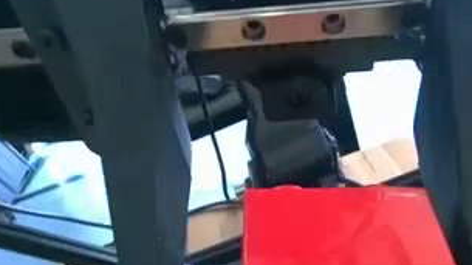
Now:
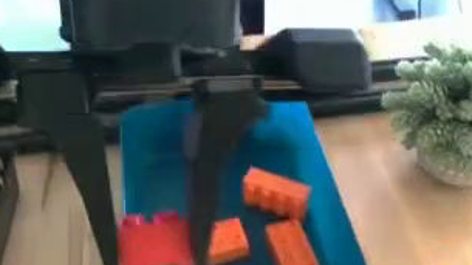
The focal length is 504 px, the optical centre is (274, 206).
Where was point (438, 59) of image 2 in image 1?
out of view
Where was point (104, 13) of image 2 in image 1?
moved
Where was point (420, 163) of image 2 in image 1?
out of view
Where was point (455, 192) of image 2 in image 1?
out of view
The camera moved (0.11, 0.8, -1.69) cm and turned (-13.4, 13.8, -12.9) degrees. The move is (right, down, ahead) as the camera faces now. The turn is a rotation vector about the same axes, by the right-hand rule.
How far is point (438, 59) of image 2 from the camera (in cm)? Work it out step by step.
Same point in image 1: out of view, so can't triangulate
Estimated depth: about 46.5 cm
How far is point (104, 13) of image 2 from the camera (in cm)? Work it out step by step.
Same point in image 1: it moved, so can't triangulate
Estimated depth: about 16.5 cm
